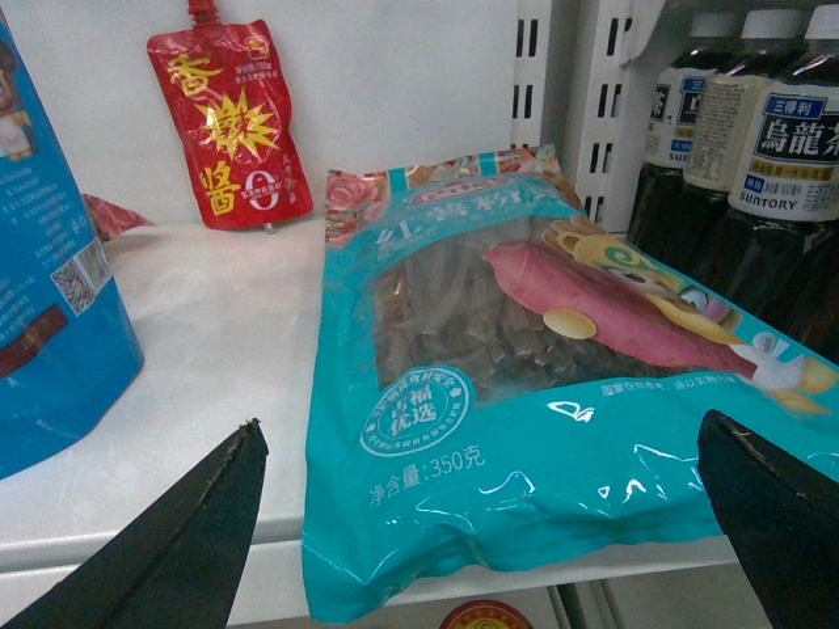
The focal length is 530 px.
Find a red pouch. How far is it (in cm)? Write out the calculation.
Location: (230, 125)
Edges: (177, 131), (288, 94)
Size in pixels = sqrt((288 - 177)**2 + (131 - 94)**2) = 117 px
Real size ~ 9.2 cm
Depth = focal length * real size / size in pixels = 530 * 9.2 / 117 = 41.7 cm
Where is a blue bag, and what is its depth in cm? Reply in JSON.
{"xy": [53, 302], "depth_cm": 20.9}
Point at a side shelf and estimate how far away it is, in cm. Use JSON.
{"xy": [198, 341], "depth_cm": 29.1}
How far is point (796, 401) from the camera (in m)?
0.185
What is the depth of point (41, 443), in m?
0.210
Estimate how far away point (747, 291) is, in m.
0.341
